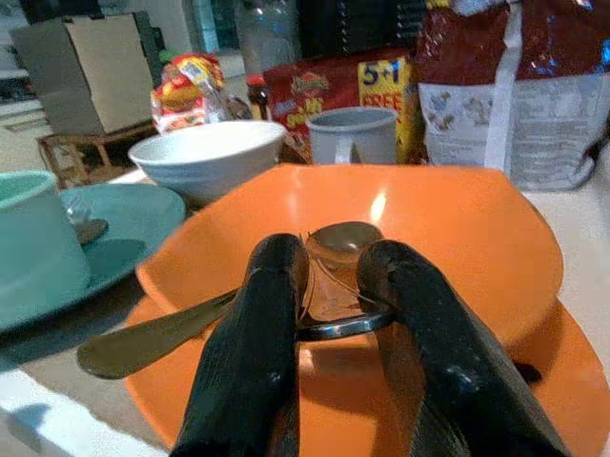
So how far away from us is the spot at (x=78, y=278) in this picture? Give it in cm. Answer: ~26.1 cm
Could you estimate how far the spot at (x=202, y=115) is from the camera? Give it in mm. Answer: ~516 mm
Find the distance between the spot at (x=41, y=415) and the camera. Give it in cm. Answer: ~18.1 cm
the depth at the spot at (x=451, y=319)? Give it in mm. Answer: ~64 mm
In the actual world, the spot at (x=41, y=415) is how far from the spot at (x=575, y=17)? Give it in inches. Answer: ~16.3 in
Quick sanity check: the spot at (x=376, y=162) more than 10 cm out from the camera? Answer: Yes
